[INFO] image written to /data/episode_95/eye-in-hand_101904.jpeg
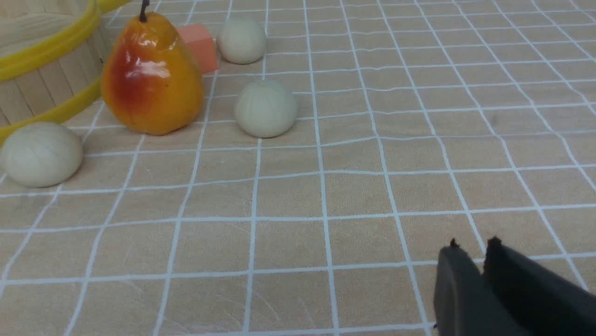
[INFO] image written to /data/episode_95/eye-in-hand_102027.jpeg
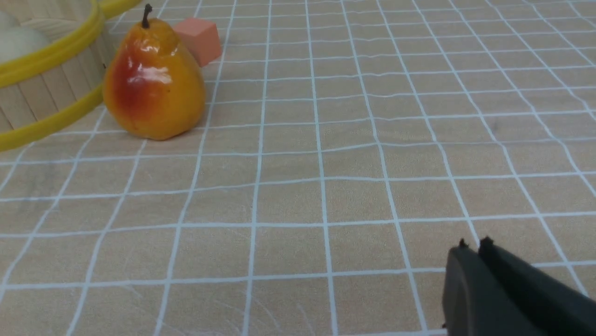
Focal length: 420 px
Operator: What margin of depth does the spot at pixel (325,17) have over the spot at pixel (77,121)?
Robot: 164 mm
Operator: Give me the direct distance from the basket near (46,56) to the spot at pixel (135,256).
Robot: 199 mm
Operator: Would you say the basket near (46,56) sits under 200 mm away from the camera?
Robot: No
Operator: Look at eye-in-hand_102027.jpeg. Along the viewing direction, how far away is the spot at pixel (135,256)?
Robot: 267 mm
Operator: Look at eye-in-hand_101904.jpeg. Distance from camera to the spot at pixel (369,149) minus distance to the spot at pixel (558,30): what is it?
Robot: -152 mm
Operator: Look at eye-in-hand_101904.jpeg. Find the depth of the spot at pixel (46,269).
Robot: 258 mm
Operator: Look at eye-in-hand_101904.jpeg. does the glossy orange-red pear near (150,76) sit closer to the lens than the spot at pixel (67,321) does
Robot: No
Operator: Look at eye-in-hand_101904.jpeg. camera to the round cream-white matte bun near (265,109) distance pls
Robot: 335 mm
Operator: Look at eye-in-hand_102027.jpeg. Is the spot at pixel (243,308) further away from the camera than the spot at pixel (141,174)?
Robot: No
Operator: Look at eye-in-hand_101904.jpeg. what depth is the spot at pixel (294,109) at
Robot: 350 mm
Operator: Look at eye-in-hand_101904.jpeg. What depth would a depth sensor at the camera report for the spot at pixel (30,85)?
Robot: 346 mm
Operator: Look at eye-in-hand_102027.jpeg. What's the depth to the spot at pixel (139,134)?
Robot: 349 mm
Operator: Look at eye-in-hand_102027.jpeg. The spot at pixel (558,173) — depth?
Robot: 316 mm
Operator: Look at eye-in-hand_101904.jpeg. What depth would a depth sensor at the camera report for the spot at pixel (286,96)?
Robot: 345 mm
